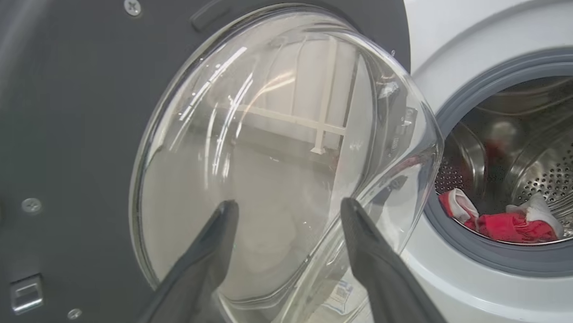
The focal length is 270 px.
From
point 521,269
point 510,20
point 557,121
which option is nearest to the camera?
point 510,20

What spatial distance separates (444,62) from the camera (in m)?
0.373

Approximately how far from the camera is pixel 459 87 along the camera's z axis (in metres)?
0.379

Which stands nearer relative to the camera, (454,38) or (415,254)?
(454,38)

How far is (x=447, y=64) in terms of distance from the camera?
14.64 inches

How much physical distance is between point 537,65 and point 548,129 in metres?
0.358

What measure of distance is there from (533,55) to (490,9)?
0.082m

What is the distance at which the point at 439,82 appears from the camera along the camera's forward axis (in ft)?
1.275

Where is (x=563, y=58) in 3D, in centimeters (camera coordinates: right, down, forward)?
(34.1, -12.8, 30.6)

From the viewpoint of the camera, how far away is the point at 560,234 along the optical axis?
434mm

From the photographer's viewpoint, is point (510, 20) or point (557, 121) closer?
point (510, 20)

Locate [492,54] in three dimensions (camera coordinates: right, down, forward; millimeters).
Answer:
(275, -143, 341)

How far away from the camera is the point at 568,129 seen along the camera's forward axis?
0.540 meters

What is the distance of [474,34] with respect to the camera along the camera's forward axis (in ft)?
1.110

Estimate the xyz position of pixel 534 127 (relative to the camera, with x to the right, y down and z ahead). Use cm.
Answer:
(56.3, -7.7, 57.5)

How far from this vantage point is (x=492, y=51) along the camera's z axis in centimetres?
33.9

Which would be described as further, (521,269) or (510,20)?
(521,269)

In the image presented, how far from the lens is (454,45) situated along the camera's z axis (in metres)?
0.353

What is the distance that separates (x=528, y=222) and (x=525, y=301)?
0.137m

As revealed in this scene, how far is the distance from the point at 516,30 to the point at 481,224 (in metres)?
0.351

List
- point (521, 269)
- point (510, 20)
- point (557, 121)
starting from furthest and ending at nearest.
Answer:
point (557, 121) > point (521, 269) > point (510, 20)

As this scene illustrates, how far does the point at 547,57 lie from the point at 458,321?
0.465 m

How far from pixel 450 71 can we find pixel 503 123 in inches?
14.38
